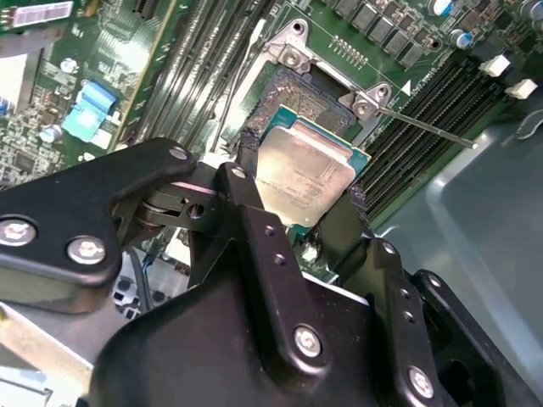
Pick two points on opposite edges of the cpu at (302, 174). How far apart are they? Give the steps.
True span ≈ 4.3 cm
Opposite edges: (258, 147), (340, 197)
Span in pixels = √((340 − 258)² + (197 − 147)²) = 96 px
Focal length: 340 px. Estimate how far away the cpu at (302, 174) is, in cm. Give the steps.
Distance = focal length × true span / span in pixels = 340 × 4.3 / 96 = 15.2 cm
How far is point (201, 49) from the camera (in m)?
0.17
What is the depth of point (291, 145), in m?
0.14
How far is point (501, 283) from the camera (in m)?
0.14
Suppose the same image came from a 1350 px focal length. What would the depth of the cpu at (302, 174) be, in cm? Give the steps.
Distance = focal length × true span / span in pixels = 1350 × 4.3 / 96 = 60.5 cm
